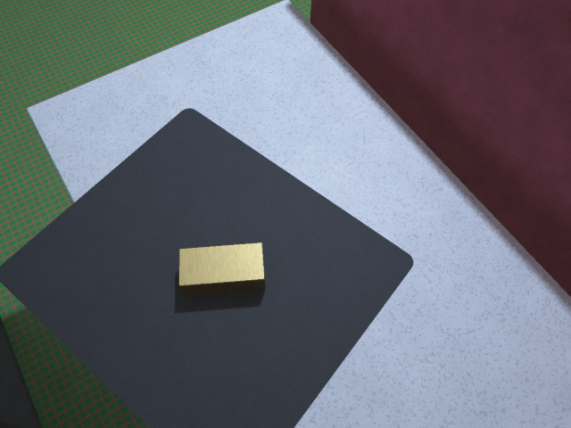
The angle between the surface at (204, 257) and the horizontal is 0°.
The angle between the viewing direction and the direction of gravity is 29°.
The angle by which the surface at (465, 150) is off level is 90°.
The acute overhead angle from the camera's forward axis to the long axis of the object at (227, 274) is 84°.
